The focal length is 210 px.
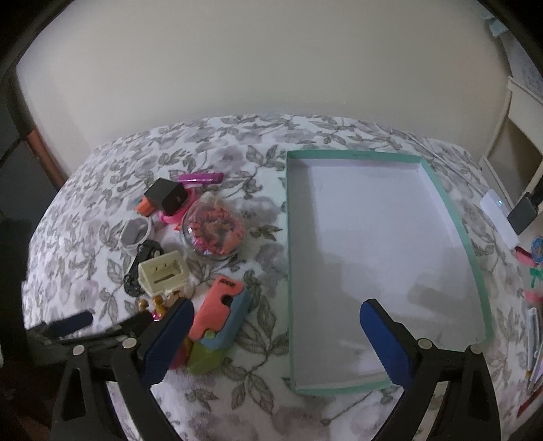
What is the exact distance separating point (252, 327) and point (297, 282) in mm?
63

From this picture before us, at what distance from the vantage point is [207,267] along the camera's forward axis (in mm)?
226

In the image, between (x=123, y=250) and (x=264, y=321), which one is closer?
(x=264, y=321)

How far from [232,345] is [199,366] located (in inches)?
1.53

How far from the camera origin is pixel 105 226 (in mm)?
283

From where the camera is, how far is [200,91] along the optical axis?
0.412 meters

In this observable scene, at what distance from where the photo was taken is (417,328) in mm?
162

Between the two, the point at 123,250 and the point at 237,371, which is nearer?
the point at 237,371

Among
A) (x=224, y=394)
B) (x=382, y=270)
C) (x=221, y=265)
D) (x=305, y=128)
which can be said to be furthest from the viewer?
(x=305, y=128)

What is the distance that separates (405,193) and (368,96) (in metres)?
0.264

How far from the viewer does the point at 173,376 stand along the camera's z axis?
0.160 meters

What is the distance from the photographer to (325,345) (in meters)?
0.169

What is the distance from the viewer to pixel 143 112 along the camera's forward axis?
0.467m

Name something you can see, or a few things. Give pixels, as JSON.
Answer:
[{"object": "empty tray", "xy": [475, 271]}]

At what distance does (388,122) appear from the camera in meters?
0.378

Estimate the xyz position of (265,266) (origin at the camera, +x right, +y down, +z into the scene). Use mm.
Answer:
(-11, 29, 221)

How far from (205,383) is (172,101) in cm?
63.3

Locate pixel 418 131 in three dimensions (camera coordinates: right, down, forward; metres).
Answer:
(0.340, -0.255, 0.362)
